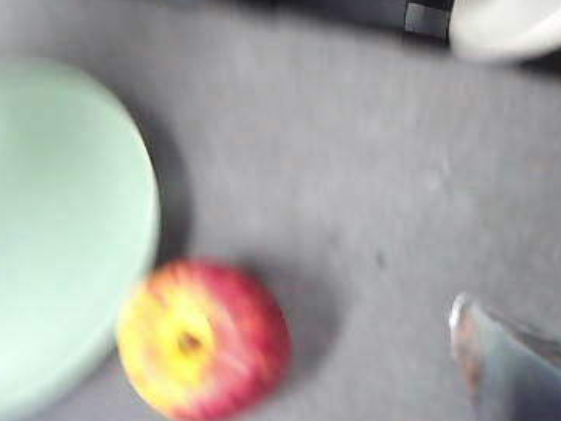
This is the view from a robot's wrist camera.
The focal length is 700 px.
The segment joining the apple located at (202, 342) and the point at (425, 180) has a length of 14.2 centimetres.
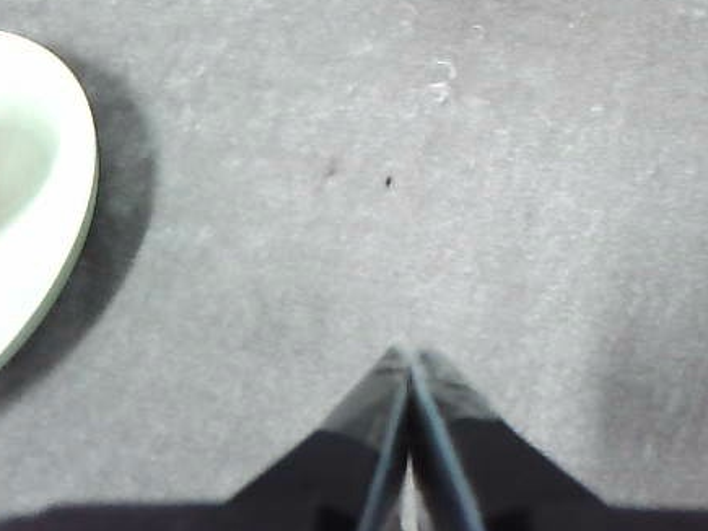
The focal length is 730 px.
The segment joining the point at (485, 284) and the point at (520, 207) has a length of 3.3 centimetres.
